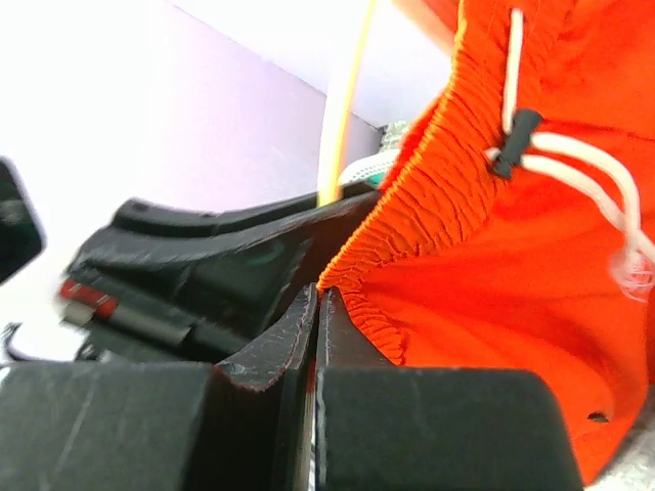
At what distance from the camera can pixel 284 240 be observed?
16.8 cm

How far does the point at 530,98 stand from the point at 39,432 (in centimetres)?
20.4

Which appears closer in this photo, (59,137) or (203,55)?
(59,137)

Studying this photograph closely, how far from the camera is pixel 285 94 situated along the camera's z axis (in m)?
0.789

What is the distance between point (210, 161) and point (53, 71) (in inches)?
9.85

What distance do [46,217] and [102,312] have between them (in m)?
0.528

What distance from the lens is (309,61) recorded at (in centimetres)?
73.8

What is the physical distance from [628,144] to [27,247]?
287mm

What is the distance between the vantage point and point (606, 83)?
195mm

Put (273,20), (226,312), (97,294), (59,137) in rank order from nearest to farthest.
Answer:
(97,294) < (226,312) < (59,137) < (273,20)

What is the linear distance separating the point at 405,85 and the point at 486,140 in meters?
0.630

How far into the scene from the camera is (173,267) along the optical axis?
0.504ft

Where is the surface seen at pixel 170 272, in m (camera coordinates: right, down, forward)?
(-0.065, 0.011, 0.158)

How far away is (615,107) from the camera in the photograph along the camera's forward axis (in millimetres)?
198

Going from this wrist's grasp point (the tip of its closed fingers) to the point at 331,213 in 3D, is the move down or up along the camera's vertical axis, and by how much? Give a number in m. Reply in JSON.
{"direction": "up", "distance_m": 0.031}

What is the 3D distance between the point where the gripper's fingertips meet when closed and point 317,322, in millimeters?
42

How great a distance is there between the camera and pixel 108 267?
0.483ft

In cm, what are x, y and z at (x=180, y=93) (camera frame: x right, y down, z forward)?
(-26.1, -25.2, 66.9)

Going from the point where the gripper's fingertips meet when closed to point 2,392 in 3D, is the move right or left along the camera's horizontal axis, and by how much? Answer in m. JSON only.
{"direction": "left", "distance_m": 0.022}

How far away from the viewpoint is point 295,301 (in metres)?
0.120

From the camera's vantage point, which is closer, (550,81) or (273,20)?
(550,81)

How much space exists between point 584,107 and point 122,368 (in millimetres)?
227

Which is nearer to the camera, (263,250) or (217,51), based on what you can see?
(263,250)

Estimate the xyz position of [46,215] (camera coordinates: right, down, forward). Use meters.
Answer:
(-0.411, -0.041, 0.565)

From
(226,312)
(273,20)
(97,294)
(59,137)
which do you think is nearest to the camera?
(97,294)

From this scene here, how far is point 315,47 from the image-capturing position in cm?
69.0

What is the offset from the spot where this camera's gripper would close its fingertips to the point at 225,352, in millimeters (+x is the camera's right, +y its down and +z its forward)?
(-41, 27, 17)
